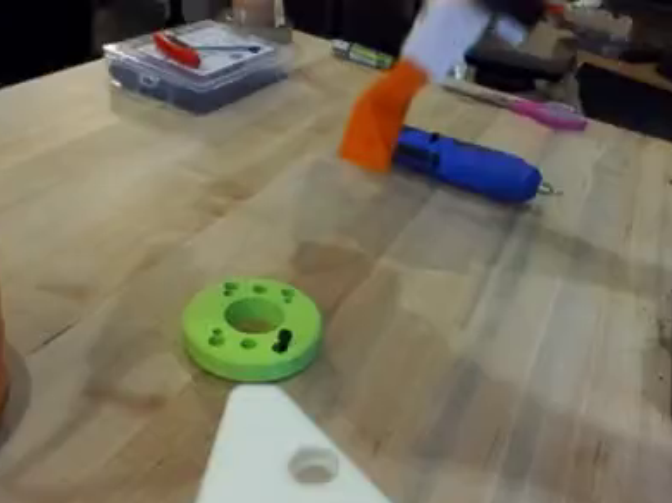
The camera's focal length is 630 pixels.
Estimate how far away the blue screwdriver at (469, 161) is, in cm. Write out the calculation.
Physical size ≈ 4.6 cm
Edges: (462, 190), (474, 145)
Size in the image = √((474 - 462)² + (190 - 145)²) = 47 px
Distance from the camera = focal length · physical size / size in the image = 630 · 4.6 / 47 = 61.7 cm
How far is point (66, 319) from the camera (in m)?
0.40
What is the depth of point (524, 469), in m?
0.37
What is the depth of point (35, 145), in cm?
56.5
